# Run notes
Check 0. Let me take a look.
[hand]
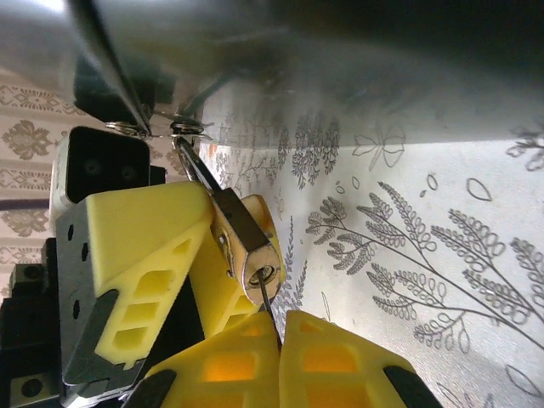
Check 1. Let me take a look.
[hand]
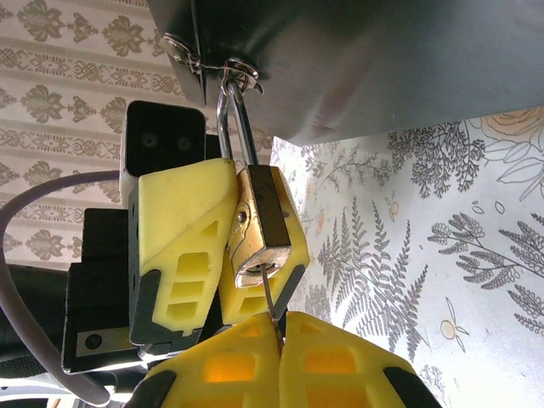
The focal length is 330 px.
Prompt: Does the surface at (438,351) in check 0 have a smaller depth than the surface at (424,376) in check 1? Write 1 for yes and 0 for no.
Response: 1

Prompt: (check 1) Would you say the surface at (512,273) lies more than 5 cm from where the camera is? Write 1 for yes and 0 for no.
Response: 1

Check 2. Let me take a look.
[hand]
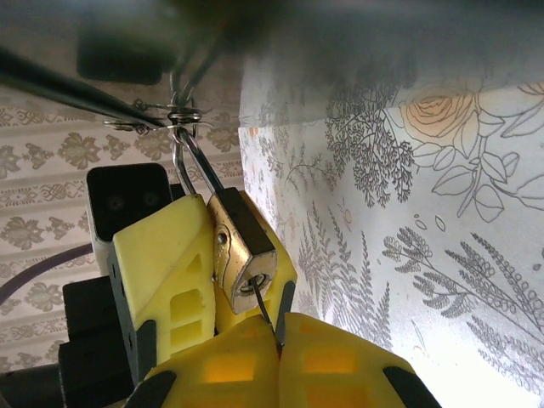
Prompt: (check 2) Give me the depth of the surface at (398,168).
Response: 12.4 cm

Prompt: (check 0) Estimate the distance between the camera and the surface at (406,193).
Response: 9.2 cm

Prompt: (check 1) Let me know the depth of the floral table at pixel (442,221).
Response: 15.5 cm

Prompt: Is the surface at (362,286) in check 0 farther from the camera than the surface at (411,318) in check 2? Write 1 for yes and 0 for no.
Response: 0

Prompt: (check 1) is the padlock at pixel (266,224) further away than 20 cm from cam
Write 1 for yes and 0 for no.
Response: 0

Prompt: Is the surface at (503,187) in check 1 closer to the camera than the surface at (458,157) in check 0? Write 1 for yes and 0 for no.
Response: 0

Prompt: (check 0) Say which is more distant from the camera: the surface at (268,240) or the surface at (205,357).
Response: the surface at (268,240)

